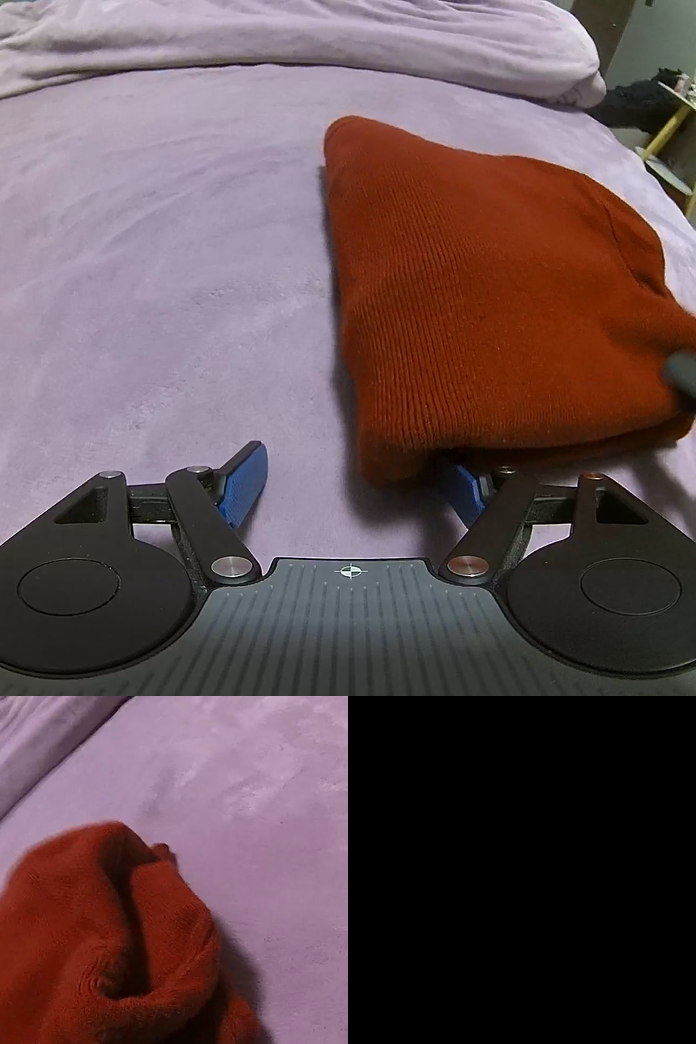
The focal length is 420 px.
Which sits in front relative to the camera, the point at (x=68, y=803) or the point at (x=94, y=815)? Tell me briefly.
The point at (x=94, y=815), by the look of it.
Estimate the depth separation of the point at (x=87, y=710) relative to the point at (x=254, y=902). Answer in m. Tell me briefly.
By about 0.425 meters.
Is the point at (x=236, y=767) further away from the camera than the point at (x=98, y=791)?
no
